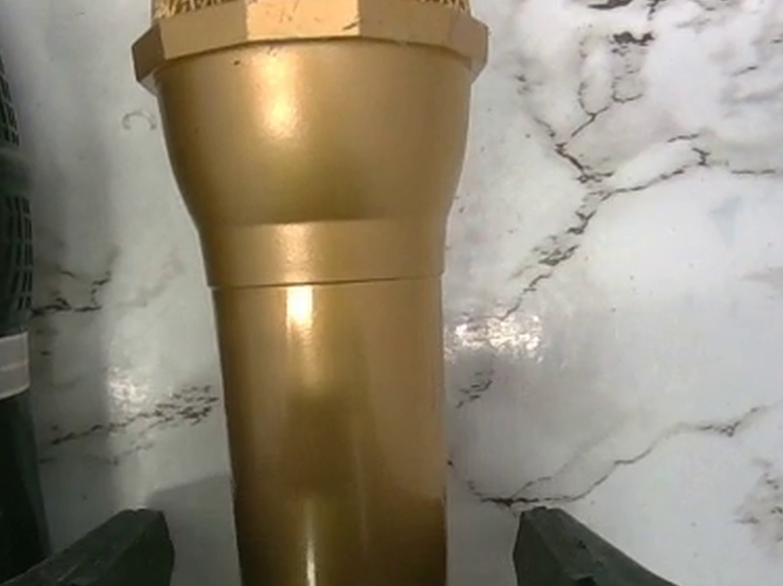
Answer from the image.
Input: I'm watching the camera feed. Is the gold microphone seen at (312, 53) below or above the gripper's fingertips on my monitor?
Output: above
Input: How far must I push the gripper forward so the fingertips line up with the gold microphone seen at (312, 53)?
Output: 1.9 centimetres
